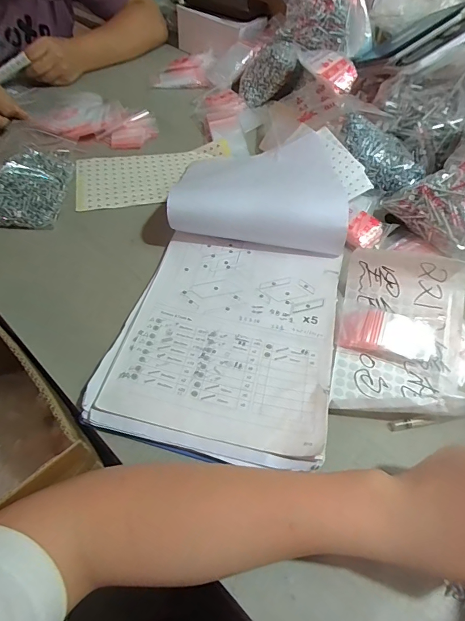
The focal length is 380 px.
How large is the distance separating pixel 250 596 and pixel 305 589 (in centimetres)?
4.2

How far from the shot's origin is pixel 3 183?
473 millimetres

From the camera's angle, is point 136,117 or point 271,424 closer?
point 271,424

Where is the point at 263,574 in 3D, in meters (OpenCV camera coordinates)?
(0.024, 0.202, 0.288)

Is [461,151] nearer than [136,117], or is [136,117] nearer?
[461,151]

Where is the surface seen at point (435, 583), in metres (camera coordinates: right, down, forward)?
(0.156, 0.210, 0.289)

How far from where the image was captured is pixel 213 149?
0.591 m

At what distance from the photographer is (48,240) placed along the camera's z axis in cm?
47.9

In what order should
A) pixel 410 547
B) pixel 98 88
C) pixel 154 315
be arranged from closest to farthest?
pixel 410 547, pixel 154 315, pixel 98 88

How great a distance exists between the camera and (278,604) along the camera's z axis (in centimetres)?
27.7

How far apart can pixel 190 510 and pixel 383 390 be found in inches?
8.90

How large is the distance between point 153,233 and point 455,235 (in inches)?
14.71

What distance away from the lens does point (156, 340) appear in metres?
0.387

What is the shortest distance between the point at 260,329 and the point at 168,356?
0.100 m

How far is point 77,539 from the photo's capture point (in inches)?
9.71

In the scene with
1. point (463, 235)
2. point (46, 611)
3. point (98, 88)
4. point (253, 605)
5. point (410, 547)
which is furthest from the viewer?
point (98, 88)

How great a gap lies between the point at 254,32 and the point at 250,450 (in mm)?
757

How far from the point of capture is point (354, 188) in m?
0.508

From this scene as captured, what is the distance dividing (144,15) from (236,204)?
0.563 meters

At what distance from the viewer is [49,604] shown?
0.215 metres

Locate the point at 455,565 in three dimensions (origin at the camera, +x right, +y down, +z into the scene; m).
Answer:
(0.139, 0.158, 0.234)

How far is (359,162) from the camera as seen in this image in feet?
1.720
